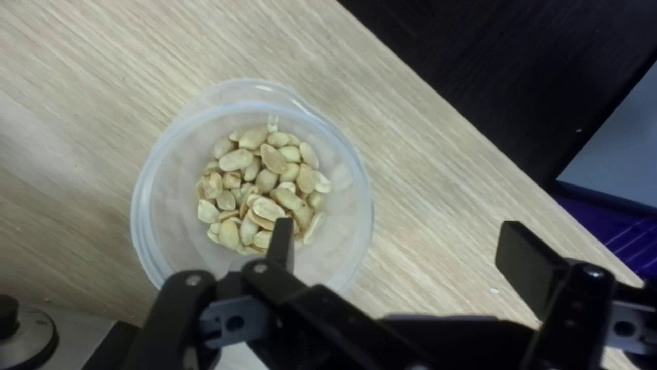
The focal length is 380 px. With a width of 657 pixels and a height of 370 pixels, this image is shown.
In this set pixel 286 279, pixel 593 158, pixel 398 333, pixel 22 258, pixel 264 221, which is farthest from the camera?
pixel 593 158

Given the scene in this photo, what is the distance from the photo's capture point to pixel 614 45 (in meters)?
0.997

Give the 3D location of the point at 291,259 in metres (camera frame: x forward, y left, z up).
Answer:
(0.132, 0.013, -0.026)

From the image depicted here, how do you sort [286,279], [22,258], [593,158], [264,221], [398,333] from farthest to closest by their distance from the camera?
1. [593,158]
2. [22,258]
3. [264,221]
4. [286,279]
5. [398,333]

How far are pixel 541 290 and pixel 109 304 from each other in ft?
0.729

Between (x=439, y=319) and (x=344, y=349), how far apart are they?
0.031 m

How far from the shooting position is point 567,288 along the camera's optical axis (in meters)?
0.099

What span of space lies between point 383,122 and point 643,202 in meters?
0.845

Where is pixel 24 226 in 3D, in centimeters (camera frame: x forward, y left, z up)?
(20.3, 16.3, -2.1)

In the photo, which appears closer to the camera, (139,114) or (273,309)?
(273,309)

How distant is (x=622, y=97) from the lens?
3.390ft

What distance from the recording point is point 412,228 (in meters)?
0.226

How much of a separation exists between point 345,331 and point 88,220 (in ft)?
0.601

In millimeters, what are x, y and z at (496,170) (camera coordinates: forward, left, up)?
(220, -98, 9)

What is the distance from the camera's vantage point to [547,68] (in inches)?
39.26

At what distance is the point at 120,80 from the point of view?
7.48 inches

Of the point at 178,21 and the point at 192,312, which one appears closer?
the point at 192,312

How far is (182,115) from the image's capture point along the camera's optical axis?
197 mm

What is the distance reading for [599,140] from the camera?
3.226ft

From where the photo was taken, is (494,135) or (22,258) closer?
(22,258)

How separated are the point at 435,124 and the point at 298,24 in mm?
90

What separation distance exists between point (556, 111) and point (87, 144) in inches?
44.39

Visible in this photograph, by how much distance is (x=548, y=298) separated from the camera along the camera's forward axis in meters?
0.127
